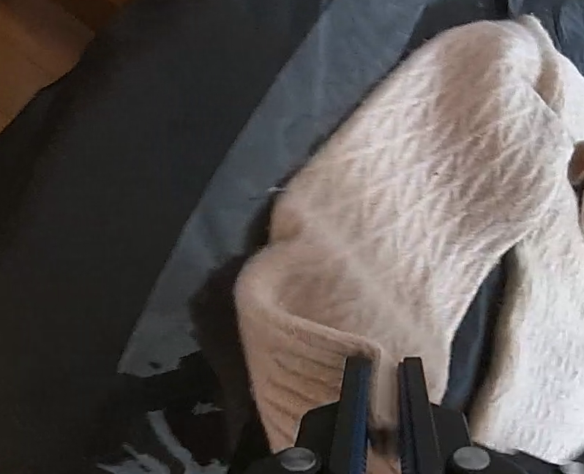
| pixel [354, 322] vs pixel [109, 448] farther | Pixel [354, 322]. |
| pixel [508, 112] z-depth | 20.9 cm. |
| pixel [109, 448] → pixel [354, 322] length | 9.5 cm. |
